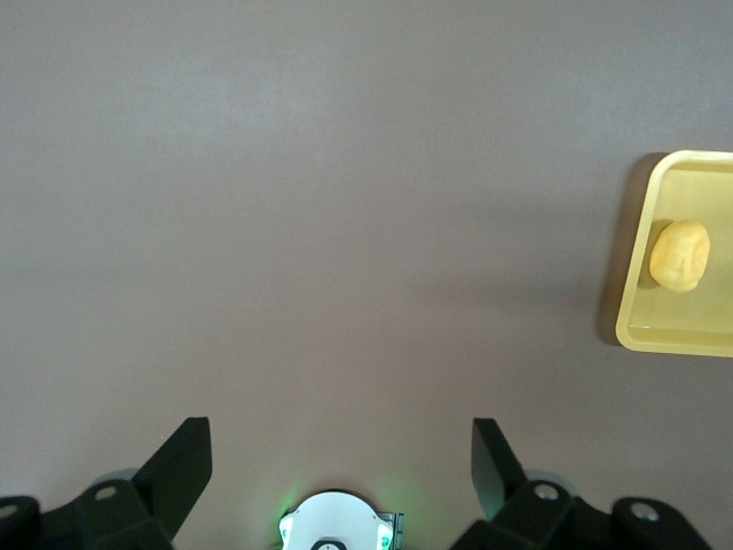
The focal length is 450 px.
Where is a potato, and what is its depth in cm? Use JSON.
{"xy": [679, 256], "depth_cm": 54.1}
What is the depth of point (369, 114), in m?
0.551
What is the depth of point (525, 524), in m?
0.092
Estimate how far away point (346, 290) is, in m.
0.616
